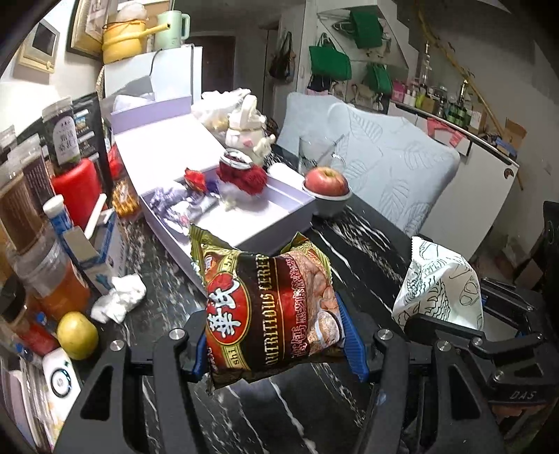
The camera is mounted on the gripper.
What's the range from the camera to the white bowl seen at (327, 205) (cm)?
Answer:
36.7
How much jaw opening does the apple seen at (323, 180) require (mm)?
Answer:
78
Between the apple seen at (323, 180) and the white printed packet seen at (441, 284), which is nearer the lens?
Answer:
white printed packet
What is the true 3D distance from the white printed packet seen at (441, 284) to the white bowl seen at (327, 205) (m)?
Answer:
0.285
